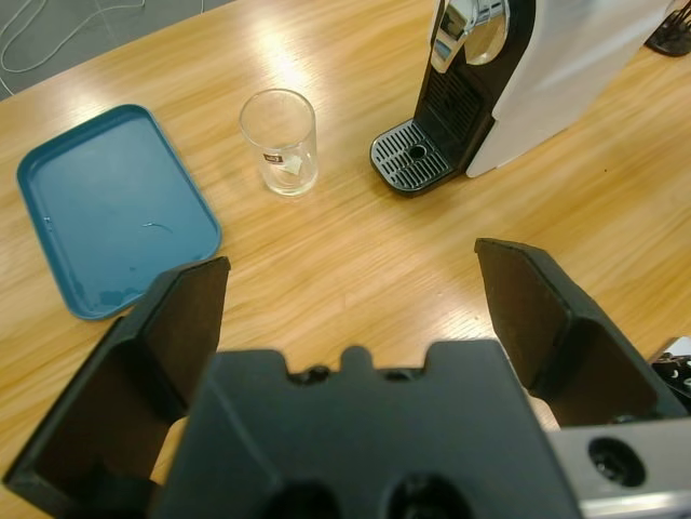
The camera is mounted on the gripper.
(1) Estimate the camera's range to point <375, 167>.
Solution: That's 36.3 cm.
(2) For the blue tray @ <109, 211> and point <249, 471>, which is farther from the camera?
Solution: The blue tray @ <109, 211> is farther.
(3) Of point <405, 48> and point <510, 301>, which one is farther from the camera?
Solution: Point <405, 48> is the more distant one.
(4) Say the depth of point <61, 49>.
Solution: Its depth is about 134.3 cm.
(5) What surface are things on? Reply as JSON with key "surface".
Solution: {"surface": "light wood-grain tabletop"}
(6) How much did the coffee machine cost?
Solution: I can't tell its price from the photo.
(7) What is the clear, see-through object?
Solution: an empty drinking glass
